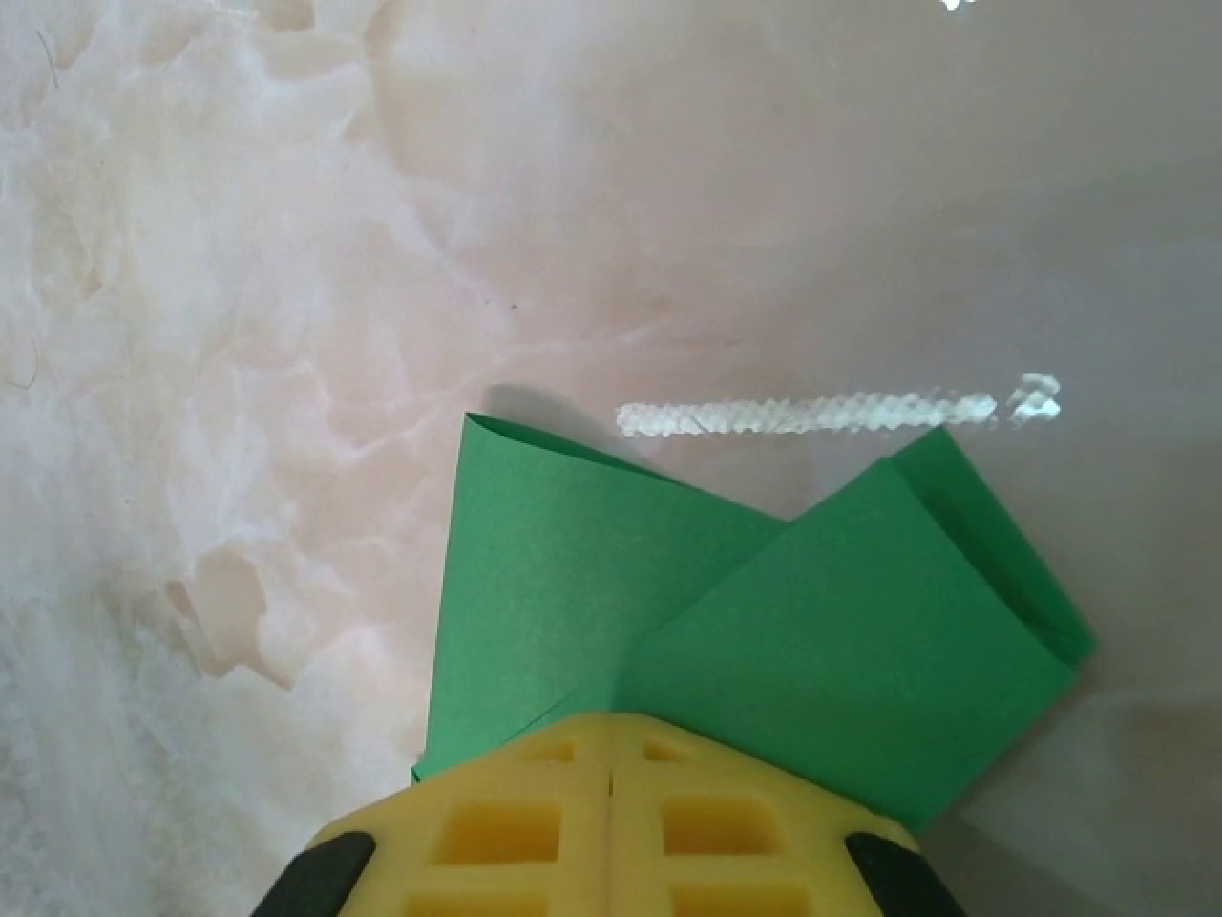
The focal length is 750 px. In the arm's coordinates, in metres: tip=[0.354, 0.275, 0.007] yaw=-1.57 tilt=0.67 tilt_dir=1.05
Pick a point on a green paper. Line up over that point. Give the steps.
Green paper: pixel (871, 644)
Going straight down, the gripper lands at: (620, 747)
Gap right in the image ≈ 0.031 m
Gap up in the image ≈ 0.021 m
Image right, in the arm's axes = (cos(yaw), sin(yaw)) = (cos(-1.57), sin(-1.57)) = (0.001, -1.000)
Image up, in the arm's axes = (-sin(yaw), cos(yaw)) = (1.000, 0.001)
Move = gap right × image right + gap up × image up = 0.031 × (0.001, -1.000) + 0.021 × (1.000, 0.001) = (0.021, -0.031) m
Target = tip + move = (0.354, 0.275) + (0.021, -0.031) = (0.375, 0.244) m
Length of the move = √(0.021² + (-0.031)²) = 0.037 m
Lined up before moving (within 0.02 m)? 0.037 ≥ 0.02, so no
